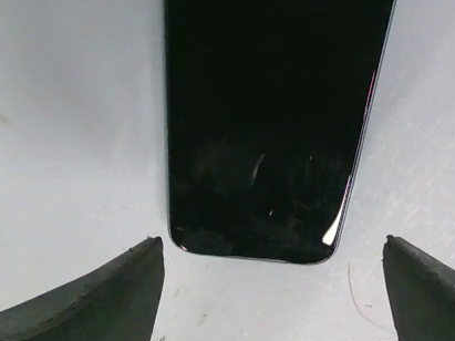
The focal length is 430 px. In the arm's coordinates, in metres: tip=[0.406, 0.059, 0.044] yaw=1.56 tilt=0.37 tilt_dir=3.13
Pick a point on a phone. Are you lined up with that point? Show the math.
Phone: pixel (278, 11)
Where the gripper would land: (273, 208)
Offset right in the image ≈ 0.002 m
Offset up in the image ≈ 0.073 m
Image right, in the arm's axes = (cos(yaw), sin(yaw)) = (cos(1.56), sin(1.56)) = (0.011, 1.000)
Image up, in the arm's axes = (-sin(yaw), cos(yaw)) = (-1.000, 0.011)
Move = offset right * image right + offset up * image up = 0.002 * (0.011, 1.000) + 0.073 * (-1.000, 0.011) = (-0.073, 0.003) m
New position = tip + move = (0.406, 0.059) + (-0.073, 0.003) = (0.333, 0.062) m
Distance to move = sqrt((-0.073)^2 + 0.003^2) = 0.073 m
Lined up (within 0.02 m)? 0.073 >= 0.02, so no
